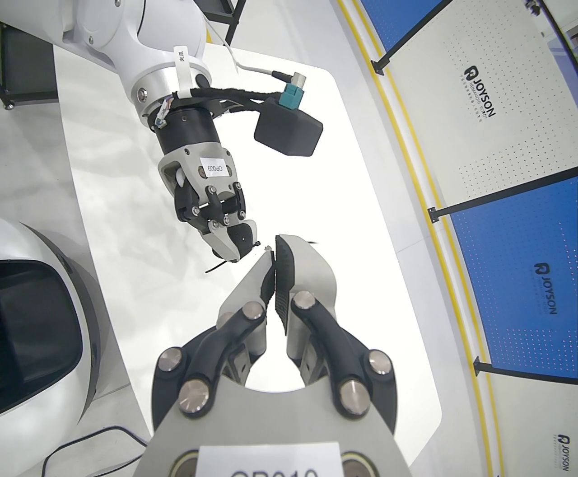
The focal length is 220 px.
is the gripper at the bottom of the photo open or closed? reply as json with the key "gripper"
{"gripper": "closed"}
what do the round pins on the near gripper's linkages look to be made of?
shiny metal
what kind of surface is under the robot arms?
a white tabletop
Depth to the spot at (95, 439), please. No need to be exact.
578 millimeters
